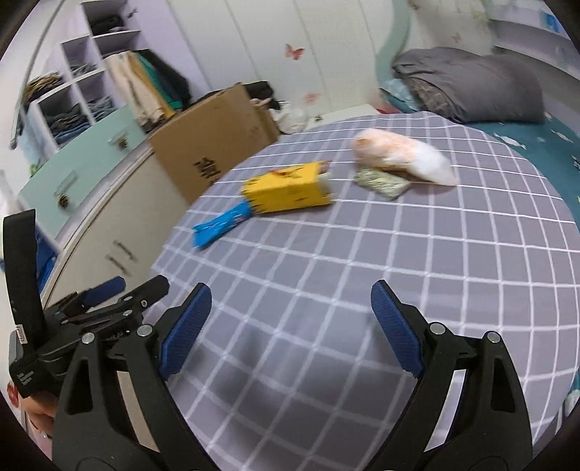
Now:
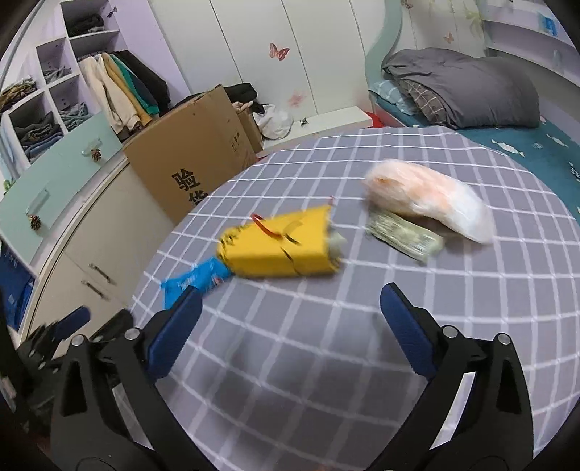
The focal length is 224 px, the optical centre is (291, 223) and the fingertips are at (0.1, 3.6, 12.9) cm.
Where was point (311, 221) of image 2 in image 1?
[309, 166]
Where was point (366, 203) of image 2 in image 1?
[355, 164]
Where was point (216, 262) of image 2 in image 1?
[239, 206]
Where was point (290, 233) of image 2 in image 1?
[294, 173]
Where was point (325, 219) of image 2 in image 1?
[320, 166]
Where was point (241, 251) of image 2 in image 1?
[259, 188]
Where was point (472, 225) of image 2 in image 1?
[432, 170]
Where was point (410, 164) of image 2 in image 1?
[384, 131]
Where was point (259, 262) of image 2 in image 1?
[272, 194]
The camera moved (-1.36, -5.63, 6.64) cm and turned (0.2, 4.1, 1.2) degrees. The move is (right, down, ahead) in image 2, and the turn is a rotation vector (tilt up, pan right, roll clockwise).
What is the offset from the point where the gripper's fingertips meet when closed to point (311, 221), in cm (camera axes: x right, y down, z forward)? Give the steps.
In image 1: (309, 166)
Lens distortion: small
Corrected for the turn = (309, 166) rotated by (-0.2, -4.1, -1.2) degrees = (292, 167)
Disparity in y = 167 − 221 = -54 px
Pixels from centre = 167 − 223 = -56 px
Depth = (focal length × move down − pixels from centre × move ahead) / disparity = (224 × (-5.63) − (-56) × 6.64) / (-54) = (-1261.12 − (-371.84)) / (-54) = -889.28 / (-54) = 16.5 cm
Right of the camera = (x − centre x) × depth / focal length = (311 − 291) × 16.5 / 224 = 1.5 cm
Down from the camera = (y − centre y) × depth / focal length = (221 − 223) × 16.5 / 224 = -0.1 cm
Offset = (right, down, depth) − fingertips = (1.5, -0.1, 16.5) − (0.1, 3.6, 12.9) = (1.4, -3.7, 3.6) cm
Is that point where the fingertips would close? no
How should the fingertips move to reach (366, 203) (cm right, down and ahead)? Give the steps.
In image 1: (355, 164)
Lens distortion: too large to triangulate
Depth by eye ≈ 21.6 cm
Right of the camera ≈ 7.6 cm
Down from the camera ≈ -2.0 cm
Offset = (right, down, depth) − fingertips = (7.6, -2.0, 21.6) − (0.1, 3.6, 12.9) = (7.5, -5.6, 8.7) cm
Is that point where the fingertips would close? no
